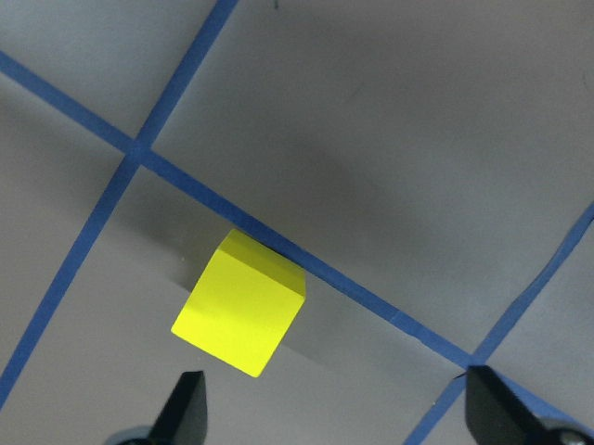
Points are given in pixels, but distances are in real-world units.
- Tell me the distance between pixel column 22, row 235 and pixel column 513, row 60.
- 30.2cm
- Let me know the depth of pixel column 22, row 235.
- 25.8cm
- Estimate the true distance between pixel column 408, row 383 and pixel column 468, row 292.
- 6.9cm
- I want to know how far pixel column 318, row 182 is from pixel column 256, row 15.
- 9.8cm
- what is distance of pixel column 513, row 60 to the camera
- 23.9cm
